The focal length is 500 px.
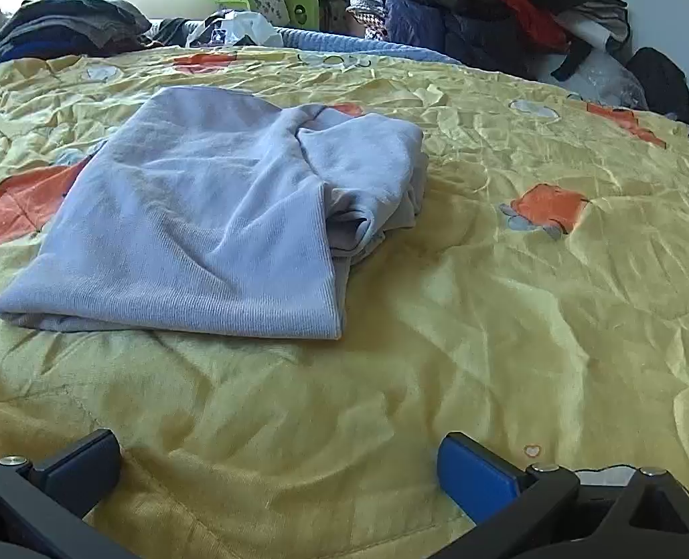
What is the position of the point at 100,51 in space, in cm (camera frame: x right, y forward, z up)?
(-40.7, 72.5, 40.7)

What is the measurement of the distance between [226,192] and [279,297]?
0.265ft

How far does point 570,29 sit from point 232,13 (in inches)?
47.58

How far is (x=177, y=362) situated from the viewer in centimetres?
16.9

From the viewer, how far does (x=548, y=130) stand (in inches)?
19.27

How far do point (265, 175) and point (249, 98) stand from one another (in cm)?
16.3

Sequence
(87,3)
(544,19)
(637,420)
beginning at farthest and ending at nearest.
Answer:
(544,19)
(87,3)
(637,420)

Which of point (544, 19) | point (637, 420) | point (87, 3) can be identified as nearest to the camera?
point (637, 420)

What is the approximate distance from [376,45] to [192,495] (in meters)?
0.82

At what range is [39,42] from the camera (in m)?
0.67

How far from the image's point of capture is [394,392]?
17.0 centimetres

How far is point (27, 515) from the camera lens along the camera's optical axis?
0.195ft

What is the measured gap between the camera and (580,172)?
38.5 centimetres

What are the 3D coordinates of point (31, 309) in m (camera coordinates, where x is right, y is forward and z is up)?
(-0.127, 0.175, -0.010)

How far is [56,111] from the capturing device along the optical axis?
40.5cm

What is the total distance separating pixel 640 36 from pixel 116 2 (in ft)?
6.20

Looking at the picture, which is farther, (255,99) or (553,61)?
(553,61)

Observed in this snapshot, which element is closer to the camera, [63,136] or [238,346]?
[238,346]

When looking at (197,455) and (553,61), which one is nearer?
(197,455)

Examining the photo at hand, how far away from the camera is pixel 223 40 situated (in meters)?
0.86

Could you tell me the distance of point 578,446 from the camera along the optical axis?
153 millimetres

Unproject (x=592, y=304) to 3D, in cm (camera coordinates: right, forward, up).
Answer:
(12.2, 22.2, -1.0)

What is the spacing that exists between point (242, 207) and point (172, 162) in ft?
0.24
